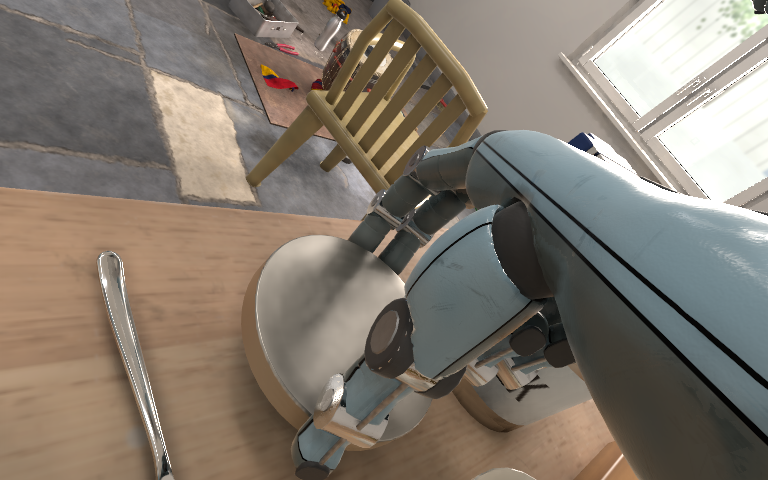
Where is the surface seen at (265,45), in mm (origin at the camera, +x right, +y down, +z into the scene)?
(-595, -976, 2246)

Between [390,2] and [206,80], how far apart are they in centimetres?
96.4

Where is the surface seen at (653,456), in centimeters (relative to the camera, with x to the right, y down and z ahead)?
(3.6, 2.9, 6.1)

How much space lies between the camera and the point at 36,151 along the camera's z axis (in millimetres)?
1140

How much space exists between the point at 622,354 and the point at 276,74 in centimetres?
225.5

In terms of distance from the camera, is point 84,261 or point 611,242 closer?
point 611,242

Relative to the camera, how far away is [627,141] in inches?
108.12

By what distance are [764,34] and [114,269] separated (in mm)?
3321

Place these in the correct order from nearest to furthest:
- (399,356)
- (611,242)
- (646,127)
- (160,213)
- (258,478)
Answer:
(611,242)
(399,356)
(258,478)
(160,213)
(646,127)

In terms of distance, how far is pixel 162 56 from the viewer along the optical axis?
1.675m

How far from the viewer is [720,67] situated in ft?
8.365

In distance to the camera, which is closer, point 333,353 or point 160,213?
point 333,353

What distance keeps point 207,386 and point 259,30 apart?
2.366 meters

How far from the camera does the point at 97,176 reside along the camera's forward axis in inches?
47.75

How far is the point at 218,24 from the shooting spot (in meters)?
2.066

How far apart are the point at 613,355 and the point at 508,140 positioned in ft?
0.265

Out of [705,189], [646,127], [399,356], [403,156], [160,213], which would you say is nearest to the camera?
[399,356]

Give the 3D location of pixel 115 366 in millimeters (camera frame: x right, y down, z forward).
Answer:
(-97, 46, 162)

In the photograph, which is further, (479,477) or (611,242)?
(479,477)

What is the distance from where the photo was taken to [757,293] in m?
0.055

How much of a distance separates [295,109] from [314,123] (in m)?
0.725

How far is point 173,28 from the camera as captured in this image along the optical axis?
182.0cm

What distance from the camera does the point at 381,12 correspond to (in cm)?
115.8
